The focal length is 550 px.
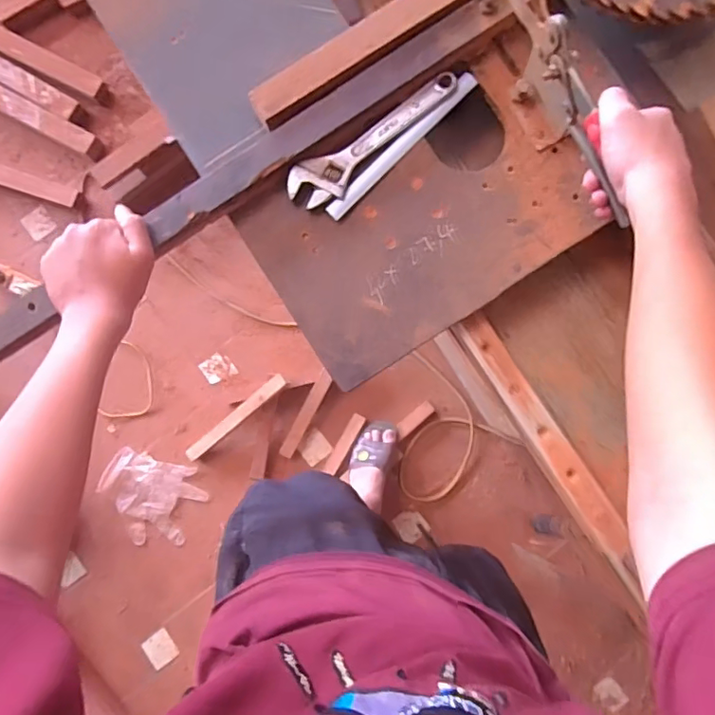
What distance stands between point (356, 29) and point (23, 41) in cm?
141.1

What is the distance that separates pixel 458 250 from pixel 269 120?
0.720ft

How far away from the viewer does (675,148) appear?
0.410 meters

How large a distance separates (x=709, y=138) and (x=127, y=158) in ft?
4.046

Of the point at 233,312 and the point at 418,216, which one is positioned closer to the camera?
the point at 418,216

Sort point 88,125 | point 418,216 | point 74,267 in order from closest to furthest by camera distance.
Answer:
point 74,267 < point 418,216 < point 88,125

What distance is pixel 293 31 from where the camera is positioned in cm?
56.7

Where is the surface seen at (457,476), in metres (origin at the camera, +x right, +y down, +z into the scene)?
(0.246, 0.293, 1.343)

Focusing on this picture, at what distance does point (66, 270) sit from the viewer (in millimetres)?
487

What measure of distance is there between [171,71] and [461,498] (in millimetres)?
1096

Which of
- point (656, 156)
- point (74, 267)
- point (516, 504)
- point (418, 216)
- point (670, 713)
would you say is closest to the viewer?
point (670, 713)

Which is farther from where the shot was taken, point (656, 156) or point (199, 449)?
point (199, 449)

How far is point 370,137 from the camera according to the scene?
53.7cm

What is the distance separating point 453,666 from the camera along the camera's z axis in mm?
349

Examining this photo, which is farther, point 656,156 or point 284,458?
point 284,458

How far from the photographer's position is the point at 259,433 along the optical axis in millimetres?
1333

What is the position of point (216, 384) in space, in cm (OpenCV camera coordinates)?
(-35.6, 6.9, 138.3)

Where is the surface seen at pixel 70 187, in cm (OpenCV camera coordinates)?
(-73.9, -43.8, 141.3)

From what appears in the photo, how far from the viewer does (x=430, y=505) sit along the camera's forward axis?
1.344 m

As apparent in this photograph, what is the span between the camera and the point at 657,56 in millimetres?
596

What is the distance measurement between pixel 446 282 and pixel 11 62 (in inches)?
60.50

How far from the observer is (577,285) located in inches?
22.90

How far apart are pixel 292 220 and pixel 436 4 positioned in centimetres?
24.8
